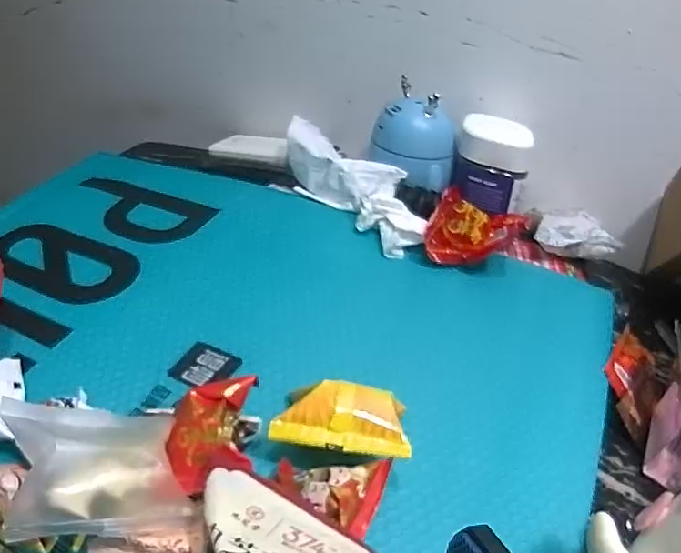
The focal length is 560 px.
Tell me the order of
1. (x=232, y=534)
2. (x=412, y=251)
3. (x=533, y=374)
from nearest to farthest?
(x=232, y=534), (x=533, y=374), (x=412, y=251)

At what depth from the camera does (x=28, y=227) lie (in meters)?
0.49

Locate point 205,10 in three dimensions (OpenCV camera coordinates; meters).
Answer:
(-0.137, -0.310, 0.579)

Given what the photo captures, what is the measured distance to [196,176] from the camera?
0.58 metres

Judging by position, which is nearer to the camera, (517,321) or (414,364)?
(414,364)

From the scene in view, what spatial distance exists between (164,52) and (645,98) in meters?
0.53

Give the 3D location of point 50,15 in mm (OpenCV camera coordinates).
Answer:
(-376, -386, 649)

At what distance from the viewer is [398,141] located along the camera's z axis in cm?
50.6

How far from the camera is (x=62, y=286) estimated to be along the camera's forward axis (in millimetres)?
418

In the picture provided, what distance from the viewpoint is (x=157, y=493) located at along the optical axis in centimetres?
22.5

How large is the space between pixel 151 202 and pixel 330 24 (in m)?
0.26

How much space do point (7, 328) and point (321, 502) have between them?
284mm

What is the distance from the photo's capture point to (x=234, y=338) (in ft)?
1.26

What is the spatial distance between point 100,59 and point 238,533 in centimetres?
66.7

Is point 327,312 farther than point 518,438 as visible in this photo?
Yes

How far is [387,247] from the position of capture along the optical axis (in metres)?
0.47

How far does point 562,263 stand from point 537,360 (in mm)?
153

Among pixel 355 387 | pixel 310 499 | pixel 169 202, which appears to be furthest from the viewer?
pixel 169 202

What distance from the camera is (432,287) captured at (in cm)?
44.7

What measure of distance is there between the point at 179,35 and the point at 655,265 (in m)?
0.56

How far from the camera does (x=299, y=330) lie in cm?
39.4

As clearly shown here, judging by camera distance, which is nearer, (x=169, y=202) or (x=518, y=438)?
(x=518, y=438)

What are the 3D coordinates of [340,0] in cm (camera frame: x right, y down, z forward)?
(1.2, -28.1, 52.3)
